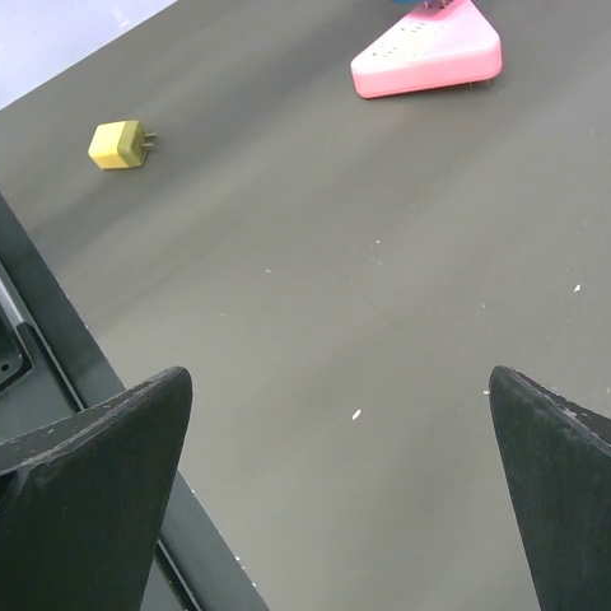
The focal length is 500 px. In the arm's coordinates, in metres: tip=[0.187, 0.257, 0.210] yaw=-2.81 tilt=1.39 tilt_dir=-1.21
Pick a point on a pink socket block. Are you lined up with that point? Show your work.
Pink socket block: at (438, 47)
Where the gripper would land if it went straight down: (384, 492)
Error right in the image ~ 0.063 m
Error up in the image ~ 0.367 m
Image right, in the arm's axes = (cos(yaw), sin(yaw)) = (cos(-2.81), sin(-2.81)) = (-0.946, -0.326)
Image up, in the arm's axes = (-sin(yaw), cos(yaw)) = (0.326, -0.946)
Move = error right * image right + error up * image up = 0.063 * (-0.946, -0.326) + 0.367 * (0.326, -0.946) = (0.060, -0.368) m
Target = tip + move = (0.187, 0.257) + (0.060, -0.368) = (0.247, -0.111) m
Length of the move = sqrt(0.060**2 + (-0.368)**2) = 0.373 m
Lined up (within 0.02 m)? 0.373 >= 0.02, so no
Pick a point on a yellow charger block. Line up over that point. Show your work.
Yellow charger block: at (119, 145)
Where the gripper would land if it went straight down: (384, 492)
Error right in the image ~ -0.238 m
Error up in the image ~ 0.307 m
Image right, in the arm's axes = (cos(yaw), sin(yaw)) = (cos(-2.81), sin(-2.81)) = (-0.946, -0.326)
Image up, in the arm's axes = (-sin(yaw), cos(yaw)) = (0.326, -0.946)
Move = error right * image right + error up * image up = -0.238 * (-0.946, -0.326) + 0.307 * (0.326, -0.946) = (0.325, -0.213) m
Target = tip + move = (0.187, 0.257) + (0.325, -0.213) = (0.512, 0.044) m
Length of the move = sqrt(0.325**2 + (-0.213)**2) = 0.389 m
Already lined up (within 0.02 m)? 0.389 >= 0.02, so no
